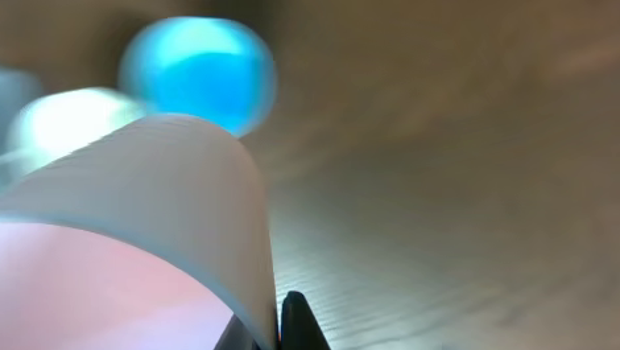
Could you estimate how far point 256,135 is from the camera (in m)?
0.342

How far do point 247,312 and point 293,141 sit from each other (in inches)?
10.47

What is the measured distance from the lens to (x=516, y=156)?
0.337m

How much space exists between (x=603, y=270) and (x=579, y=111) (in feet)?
0.411

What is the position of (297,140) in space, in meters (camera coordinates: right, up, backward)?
(-0.011, 0.027, -0.342)

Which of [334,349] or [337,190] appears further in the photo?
[334,349]

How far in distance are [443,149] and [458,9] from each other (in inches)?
4.02

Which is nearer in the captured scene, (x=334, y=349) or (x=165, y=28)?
(x=165, y=28)

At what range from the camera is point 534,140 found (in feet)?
1.094

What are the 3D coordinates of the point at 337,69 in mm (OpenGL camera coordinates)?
(20, 81, -329)

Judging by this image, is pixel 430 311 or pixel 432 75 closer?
pixel 432 75

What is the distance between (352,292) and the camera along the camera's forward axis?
1.198ft

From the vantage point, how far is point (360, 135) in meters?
0.339

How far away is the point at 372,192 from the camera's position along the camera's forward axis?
34.7 centimetres

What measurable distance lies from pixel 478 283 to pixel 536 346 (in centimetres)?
7.2

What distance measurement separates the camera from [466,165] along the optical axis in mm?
340

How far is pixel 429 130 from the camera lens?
1.101 ft

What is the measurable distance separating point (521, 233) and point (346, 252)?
0.446 ft

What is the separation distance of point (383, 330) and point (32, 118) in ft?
1.150

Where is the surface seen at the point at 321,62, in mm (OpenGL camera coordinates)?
(8, 86, -329)

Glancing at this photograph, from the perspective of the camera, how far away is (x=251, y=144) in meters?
0.343
